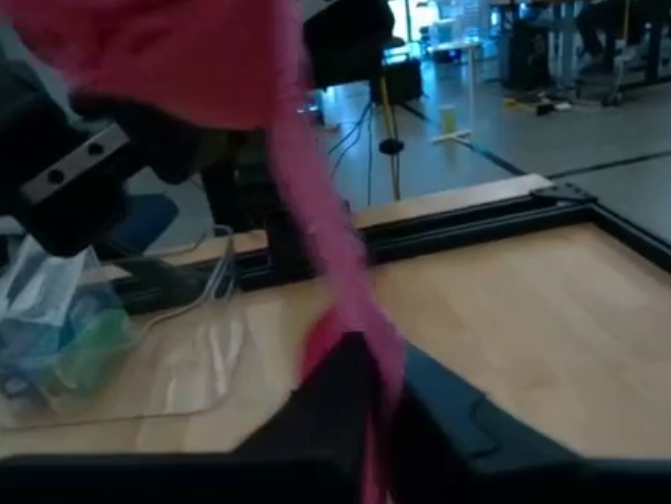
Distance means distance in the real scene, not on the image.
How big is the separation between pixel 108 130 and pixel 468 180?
9.904 ft

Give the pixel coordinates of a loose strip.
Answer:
(319,215)

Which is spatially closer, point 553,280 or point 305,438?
point 305,438

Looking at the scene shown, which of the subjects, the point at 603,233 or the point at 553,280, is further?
the point at 603,233

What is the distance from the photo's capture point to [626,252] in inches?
21.79

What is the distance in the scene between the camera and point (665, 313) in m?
0.454

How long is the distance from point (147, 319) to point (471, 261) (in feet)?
1.236

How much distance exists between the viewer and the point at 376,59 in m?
0.247

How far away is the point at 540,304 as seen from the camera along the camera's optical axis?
49.5 centimetres

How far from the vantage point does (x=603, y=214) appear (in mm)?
610

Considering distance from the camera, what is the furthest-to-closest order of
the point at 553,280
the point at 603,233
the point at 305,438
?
the point at 603,233 → the point at 553,280 → the point at 305,438

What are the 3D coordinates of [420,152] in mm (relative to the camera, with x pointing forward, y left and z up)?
(3709, -608, 712)

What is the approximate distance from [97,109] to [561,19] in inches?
199.25

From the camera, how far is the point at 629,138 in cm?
326.6

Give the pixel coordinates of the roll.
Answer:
(141, 41)

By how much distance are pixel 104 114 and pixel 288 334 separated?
33.1 cm

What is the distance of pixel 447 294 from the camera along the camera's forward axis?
53.6 cm

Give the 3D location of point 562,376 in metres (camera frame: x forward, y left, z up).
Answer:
(0.405, -0.179, -0.099)

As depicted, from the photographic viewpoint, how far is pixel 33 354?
413 millimetres
